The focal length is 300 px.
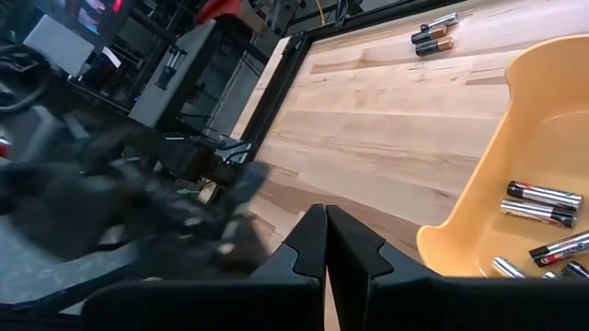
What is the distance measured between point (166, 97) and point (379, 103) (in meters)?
0.75

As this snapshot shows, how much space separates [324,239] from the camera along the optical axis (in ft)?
0.25

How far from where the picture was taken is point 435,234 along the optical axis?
24.6cm

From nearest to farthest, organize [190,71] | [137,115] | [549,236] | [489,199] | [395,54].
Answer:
[549,236] → [489,199] → [395,54] → [190,71] → [137,115]

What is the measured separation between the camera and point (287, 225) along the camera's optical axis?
0.49 m

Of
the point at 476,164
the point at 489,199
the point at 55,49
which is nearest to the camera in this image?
the point at 489,199

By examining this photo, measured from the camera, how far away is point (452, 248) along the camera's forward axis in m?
0.26

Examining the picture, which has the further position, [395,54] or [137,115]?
[137,115]

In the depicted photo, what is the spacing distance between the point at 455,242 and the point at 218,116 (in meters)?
3.50

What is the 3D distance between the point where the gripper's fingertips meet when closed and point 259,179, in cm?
16.1

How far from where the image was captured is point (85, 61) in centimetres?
259.2

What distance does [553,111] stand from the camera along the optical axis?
0.879 feet

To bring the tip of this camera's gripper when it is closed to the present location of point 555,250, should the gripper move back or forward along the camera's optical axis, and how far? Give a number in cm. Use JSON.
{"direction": "forward", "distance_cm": 12.0}

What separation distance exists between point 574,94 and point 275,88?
55.0 cm

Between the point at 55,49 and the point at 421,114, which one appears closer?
the point at 421,114

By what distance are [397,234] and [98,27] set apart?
1218 millimetres

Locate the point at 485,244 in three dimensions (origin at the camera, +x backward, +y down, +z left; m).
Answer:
(-0.270, 0.072, -0.169)

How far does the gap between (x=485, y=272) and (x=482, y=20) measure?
12.38 inches

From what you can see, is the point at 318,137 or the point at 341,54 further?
the point at 341,54

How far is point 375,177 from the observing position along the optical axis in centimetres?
39.9

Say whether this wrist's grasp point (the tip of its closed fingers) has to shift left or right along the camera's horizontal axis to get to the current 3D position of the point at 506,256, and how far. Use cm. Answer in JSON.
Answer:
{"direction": "right", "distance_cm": 16.7}

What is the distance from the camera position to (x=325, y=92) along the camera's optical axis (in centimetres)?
57.5

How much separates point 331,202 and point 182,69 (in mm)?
772

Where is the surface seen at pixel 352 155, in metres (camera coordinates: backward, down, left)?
(-0.449, -0.014, -0.079)

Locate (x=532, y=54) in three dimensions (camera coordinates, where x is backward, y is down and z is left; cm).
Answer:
(-23.8, -8.9, -18.7)

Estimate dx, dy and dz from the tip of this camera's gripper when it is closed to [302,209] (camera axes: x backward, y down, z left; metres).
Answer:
(-0.371, 0.052, 0.007)

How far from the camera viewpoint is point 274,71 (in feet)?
2.54
